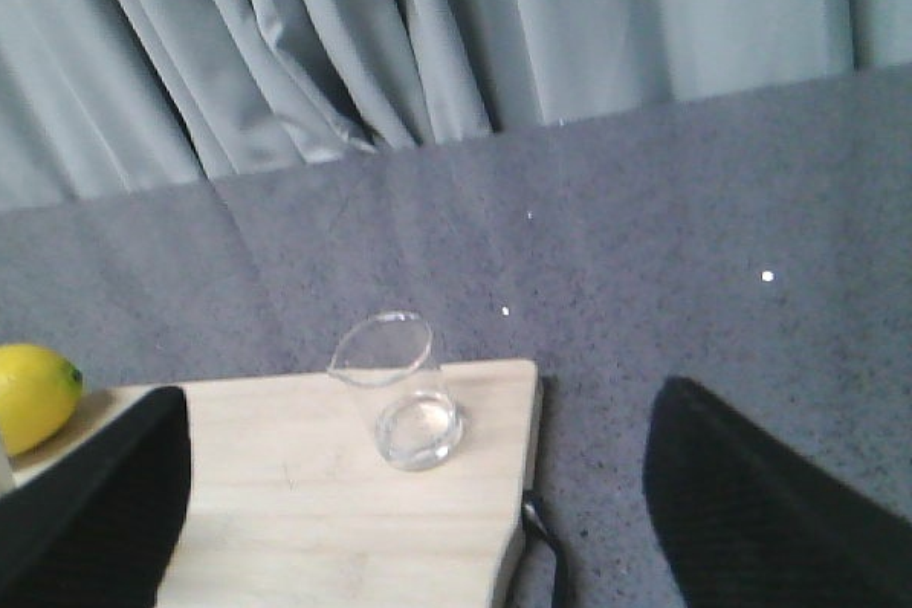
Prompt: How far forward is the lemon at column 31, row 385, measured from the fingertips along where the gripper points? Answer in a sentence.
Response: The lemon at column 31, row 385 lies ahead of the gripper tips, along the gripper axis, by 0.282 m.

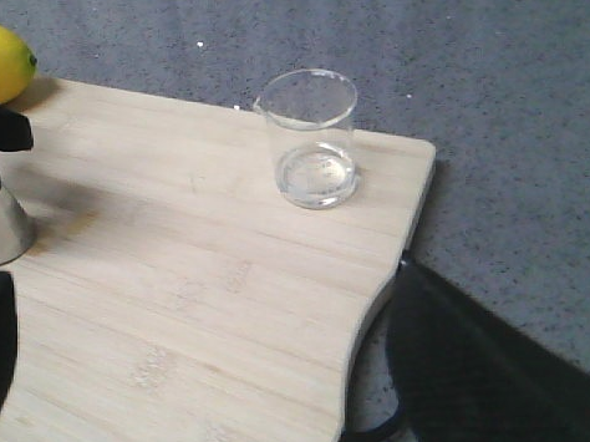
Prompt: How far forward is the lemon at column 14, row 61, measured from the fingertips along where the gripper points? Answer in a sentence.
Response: The lemon at column 14, row 61 lies ahead of the gripper tips, along the gripper axis, by 0.328 m.

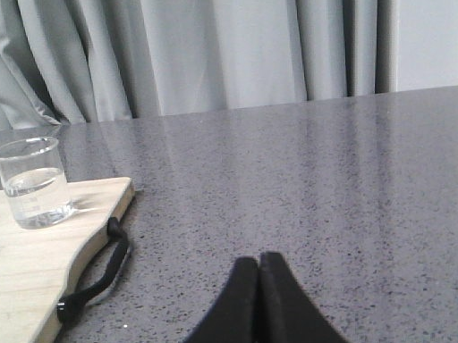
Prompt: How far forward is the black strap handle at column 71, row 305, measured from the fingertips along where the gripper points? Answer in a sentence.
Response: The black strap handle at column 71, row 305 lies ahead of the gripper tips, along the gripper axis, by 0.117 m.

